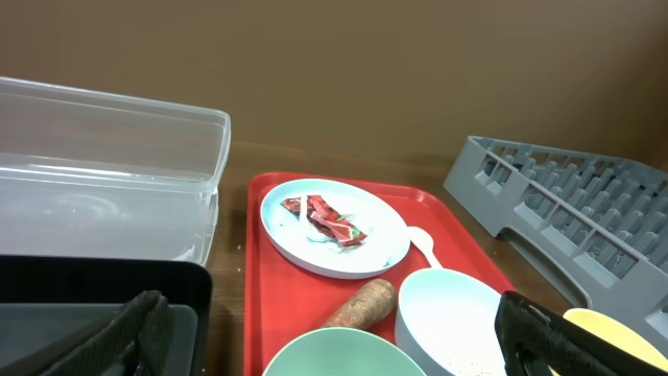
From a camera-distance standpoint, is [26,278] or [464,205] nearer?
[26,278]

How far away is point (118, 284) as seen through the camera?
0.860 feet

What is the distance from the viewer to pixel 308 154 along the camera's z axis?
61.4cm

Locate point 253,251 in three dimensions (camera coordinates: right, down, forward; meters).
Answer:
(-0.084, 0.064, 0.352)

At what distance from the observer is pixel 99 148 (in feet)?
1.306

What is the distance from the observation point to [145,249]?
32.5 centimetres

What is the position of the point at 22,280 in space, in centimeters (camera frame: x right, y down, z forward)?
(-22.8, 6.7, 24.6)

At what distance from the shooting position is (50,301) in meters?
0.257

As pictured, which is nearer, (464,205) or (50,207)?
(50,207)

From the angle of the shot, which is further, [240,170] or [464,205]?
[464,205]

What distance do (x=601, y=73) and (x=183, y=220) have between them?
0.823 meters

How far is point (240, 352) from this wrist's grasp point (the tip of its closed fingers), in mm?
202

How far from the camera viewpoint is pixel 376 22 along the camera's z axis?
54.0 centimetres

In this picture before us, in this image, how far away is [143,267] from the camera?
260 millimetres

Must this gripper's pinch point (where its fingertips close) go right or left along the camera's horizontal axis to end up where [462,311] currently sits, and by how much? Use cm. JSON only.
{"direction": "right", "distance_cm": 12.5}

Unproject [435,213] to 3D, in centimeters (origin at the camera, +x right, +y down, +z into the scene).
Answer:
(15.7, 3.7, 52.4)

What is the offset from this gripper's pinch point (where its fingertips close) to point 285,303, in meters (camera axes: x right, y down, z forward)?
(-0.044, 0.071, 0.216)

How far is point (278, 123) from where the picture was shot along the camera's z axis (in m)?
0.592

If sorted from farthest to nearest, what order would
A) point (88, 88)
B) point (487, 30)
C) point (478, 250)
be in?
1. point (487, 30)
2. point (88, 88)
3. point (478, 250)

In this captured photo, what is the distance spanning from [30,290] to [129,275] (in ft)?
0.227

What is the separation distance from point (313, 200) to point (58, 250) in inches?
10.52

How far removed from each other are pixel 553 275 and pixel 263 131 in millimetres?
486

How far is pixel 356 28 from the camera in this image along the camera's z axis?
53.9 cm

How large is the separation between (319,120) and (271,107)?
0.289 feet

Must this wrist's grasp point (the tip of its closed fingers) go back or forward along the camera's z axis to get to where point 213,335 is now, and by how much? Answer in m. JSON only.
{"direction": "forward", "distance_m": 0.172}

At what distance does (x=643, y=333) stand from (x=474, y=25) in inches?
19.41

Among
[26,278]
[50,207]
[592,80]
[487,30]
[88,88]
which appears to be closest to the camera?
[26,278]
